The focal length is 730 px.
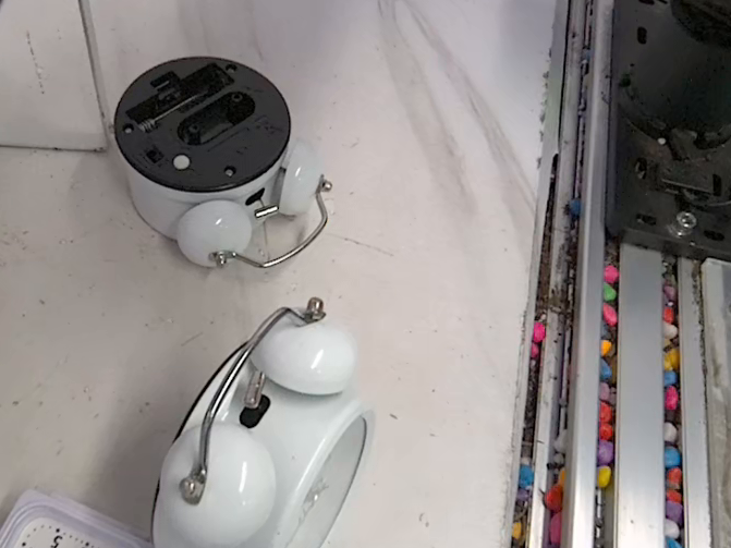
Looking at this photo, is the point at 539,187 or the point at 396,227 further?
the point at 539,187

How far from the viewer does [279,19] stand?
0.483 m

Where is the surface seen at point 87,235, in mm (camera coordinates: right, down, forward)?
(-146, -18, 368)

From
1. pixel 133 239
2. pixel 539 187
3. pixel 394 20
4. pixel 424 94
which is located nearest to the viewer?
pixel 133 239

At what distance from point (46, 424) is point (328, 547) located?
134 mm

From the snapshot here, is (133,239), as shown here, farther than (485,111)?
No

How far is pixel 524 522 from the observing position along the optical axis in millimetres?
333

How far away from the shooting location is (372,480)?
322mm

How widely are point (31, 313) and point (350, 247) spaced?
0.164m

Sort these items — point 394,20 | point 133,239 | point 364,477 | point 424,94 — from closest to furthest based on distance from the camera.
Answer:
point 364,477 → point 133,239 → point 424,94 → point 394,20

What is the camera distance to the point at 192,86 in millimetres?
372

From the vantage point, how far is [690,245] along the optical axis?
0.416 meters

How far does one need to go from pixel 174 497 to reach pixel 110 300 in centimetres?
16.2

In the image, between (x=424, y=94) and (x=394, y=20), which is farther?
(x=394, y=20)

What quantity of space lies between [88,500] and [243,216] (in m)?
0.140

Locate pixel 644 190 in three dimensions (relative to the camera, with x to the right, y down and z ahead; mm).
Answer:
(150, -42, 430)

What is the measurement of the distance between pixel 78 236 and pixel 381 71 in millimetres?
212

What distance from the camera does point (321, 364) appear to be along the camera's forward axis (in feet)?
0.776

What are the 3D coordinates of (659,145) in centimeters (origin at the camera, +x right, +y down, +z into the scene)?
(16.3, -6.7, 44.7)

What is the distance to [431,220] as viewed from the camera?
0.408 m

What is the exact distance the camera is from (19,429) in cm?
30.6

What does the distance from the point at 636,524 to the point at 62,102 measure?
1.189ft

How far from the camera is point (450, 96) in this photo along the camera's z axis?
46.5 cm
